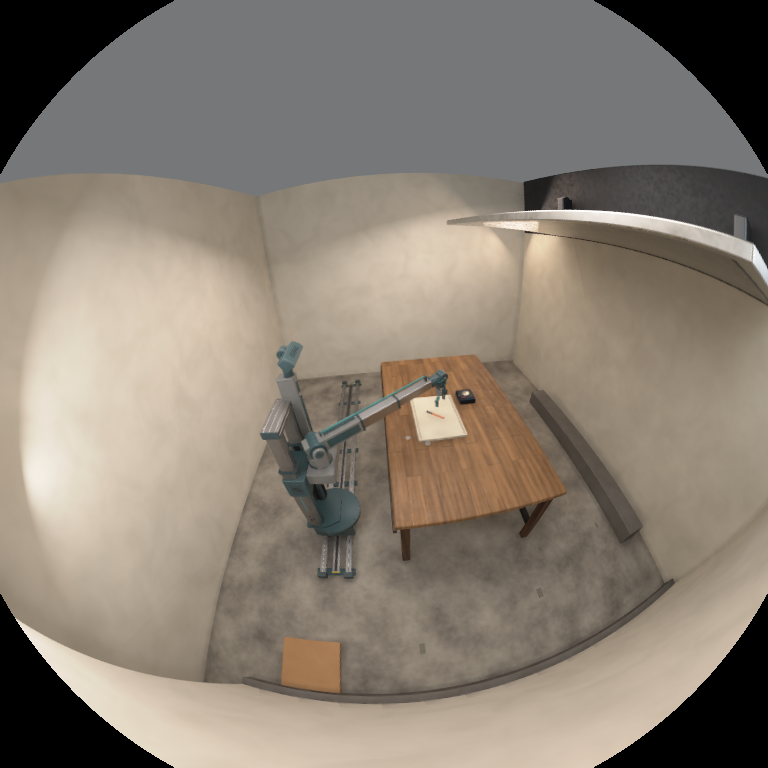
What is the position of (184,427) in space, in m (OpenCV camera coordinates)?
(-1.472, 0.321, 1.539)

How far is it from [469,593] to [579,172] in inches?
155.76

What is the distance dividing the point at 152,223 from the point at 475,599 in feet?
11.426

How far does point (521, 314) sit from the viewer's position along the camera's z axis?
142.68 inches

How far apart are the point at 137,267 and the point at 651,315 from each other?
3769mm

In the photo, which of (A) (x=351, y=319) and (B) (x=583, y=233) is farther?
(A) (x=351, y=319)

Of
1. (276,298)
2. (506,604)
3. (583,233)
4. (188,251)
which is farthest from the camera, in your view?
(276,298)

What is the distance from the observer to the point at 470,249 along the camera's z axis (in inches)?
127.64

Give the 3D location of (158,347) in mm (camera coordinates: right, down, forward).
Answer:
(-1526, -247, 1313)

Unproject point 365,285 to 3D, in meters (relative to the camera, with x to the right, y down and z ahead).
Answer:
(-0.257, -1.369, 3.485)

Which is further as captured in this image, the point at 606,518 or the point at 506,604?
the point at 606,518

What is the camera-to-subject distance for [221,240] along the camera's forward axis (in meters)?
2.027

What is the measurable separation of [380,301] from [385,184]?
1670 mm

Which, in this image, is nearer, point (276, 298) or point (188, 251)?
point (188, 251)

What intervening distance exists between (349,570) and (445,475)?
1046 mm

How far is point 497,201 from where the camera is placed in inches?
112.04

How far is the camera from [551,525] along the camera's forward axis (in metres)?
1.717

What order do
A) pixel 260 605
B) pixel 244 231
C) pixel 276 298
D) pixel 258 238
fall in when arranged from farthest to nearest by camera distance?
pixel 276 298 > pixel 258 238 > pixel 244 231 > pixel 260 605

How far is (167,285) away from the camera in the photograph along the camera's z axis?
1362mm

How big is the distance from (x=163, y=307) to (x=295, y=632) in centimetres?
247.2

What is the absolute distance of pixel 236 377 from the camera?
7.883 ft

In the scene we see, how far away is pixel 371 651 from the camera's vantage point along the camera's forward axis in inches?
42.87

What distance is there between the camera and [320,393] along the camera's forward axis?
380.8 centimetres
